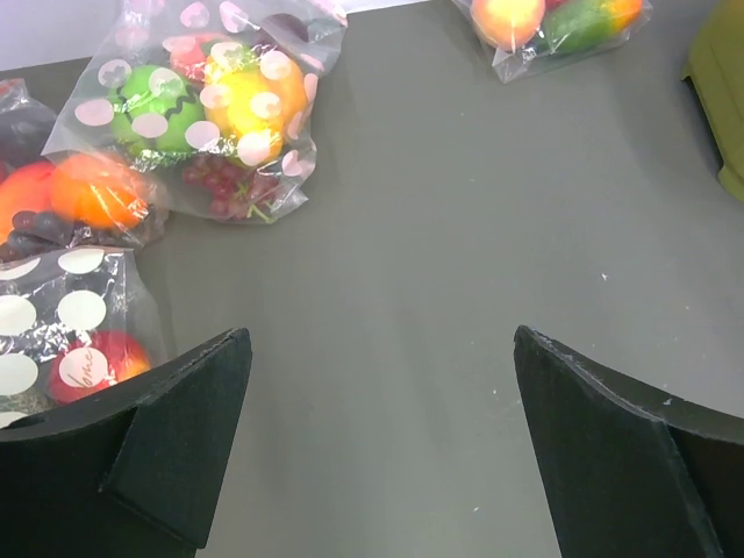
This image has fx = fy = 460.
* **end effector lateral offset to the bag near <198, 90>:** left 151 millimetres
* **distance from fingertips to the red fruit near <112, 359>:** 268 millimetres
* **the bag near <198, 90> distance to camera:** 368 millimetres
